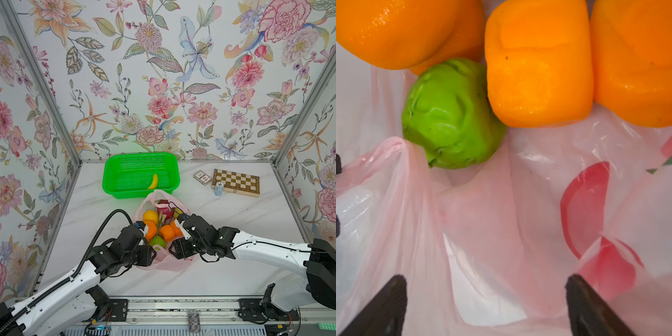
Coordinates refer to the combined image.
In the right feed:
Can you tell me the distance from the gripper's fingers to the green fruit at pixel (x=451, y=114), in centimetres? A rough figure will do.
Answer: Approximately 8 centimetres.
